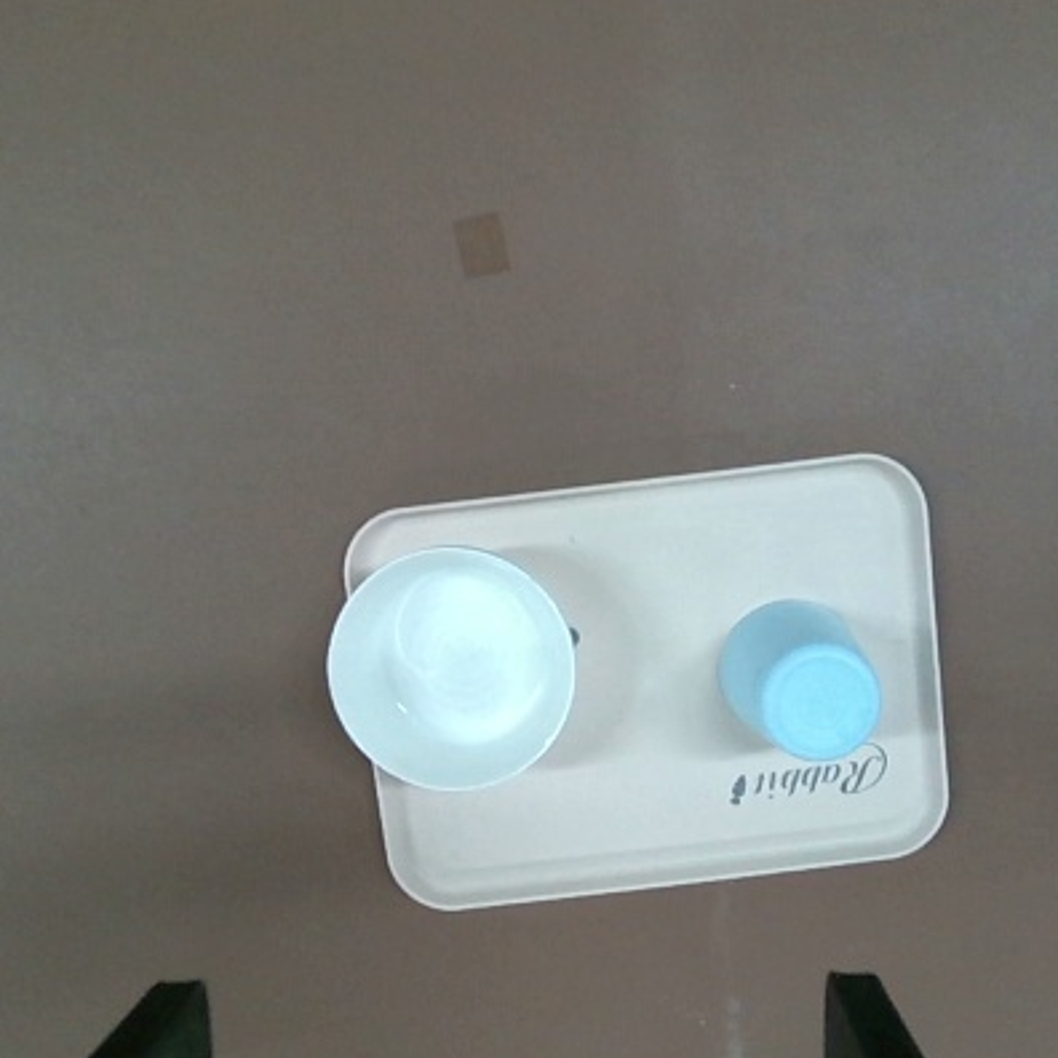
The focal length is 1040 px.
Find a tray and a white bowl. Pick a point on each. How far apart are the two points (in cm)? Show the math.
Tray: at (653, 792), depth ≈ 56.5 cm
White bowl: at (452, 645), depth ≈ 53.6 cm
Offset across the image ≈ 13.3 cm
Depth offset = 56.5 − 53.6 = 2.9 cm
Distance = √(offset across the image² + depth offset²) = √(13.3² + 2.9²) = 13.6 cm
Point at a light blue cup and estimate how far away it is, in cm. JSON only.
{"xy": [797, 674], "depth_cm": 46.6}
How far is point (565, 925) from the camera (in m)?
0.575
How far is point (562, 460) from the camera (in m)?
0.542
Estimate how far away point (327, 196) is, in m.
0.524
